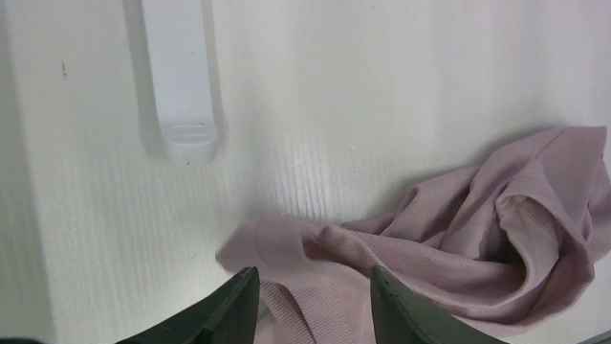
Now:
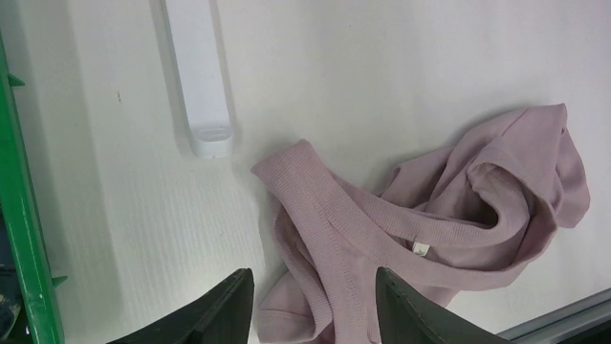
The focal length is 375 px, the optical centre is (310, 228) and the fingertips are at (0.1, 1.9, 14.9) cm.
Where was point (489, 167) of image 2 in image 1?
[520, 198]
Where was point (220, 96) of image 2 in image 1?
[202, 83]
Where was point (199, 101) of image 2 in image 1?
[174, 87]
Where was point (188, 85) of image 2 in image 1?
[160, 65]
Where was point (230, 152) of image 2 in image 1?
[211, 157]
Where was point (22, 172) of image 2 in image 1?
out of view
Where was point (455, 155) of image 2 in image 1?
[481, 179]
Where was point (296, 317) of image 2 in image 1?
out of view
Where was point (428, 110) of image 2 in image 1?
[454, 121]
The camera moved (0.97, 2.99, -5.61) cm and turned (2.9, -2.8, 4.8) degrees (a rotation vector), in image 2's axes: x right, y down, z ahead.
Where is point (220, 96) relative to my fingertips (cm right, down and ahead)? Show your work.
Match in image 1: (202, 83)
Lens distortion: small
Corrected for the turn = (202, 83) rotated by (-2.9, 2.8, -4.8) degrees = (213, 115)
Parallax in y = 115 − 96 = 19 px
Pixels from centre = 115 − 228 = -113 px
Depth = (focal length × move down − pixels from centre × move ahead) ÷ parallax = (375 × 2.99 − (-113) × (-5.61)) ÷ 19 = (1121.25 − 633.93) ÷ 19 = 487.32 ÷ 19 = 25.6 cm
Right of the camera = (x − centre x) × depth ÷ focal length = (220 − 310) × 25.6 ÷ 375 = -6.1 cm
Down from the camera = (y − centre y) × depth ÷ focal length = (96 − 228) × 25.6 ÷ 375 = -9.0 cm
From the fingertips = (right, down, depth) − fingertips = (-6.1, -9.0, 25.6) − (0.1, 1.9, 14.9) = (-6.2, -10.9, 10.7) cm
Between the fingers? no
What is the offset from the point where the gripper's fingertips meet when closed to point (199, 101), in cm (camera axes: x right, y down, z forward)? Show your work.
Match in image 1: (174, 87)
Lens distortion: small
Corrected for the turn = (174, 87) rotated by (-2.9, 2.8, -4.8) degrees = (186, 121)
Parallax in y = 121 − 101 = 20 px
Pixels from centre = 121 − 228 = -107 px
Depth = (focal length × move down − pixels from centre × move ahead) ÷ parallax = (375 × 2.99 − (-107) × (-5.61)) ÷ 20 = (1121.25 − 600.27) ÷ 20 = 520.98 ÷ 20 = 26.0 cm
Right of the camera = (x − centre x) × depth ÷ focal length = (199 − 310) × 26.0 ÷ 375 = -7.7 cm
Down from the camera = (y − centre y) × depth ÷ focal length = (101 − 228) × 26.0 ÷ 375 = -8.8 cm
From the fingertips = (right, down, depth) − fingertips = (-7.7, -8.8, 26.0) − (0.1, 1.9, 14.9) = (-7.8, -10.7, 11.1) cm
Between the fingers? no
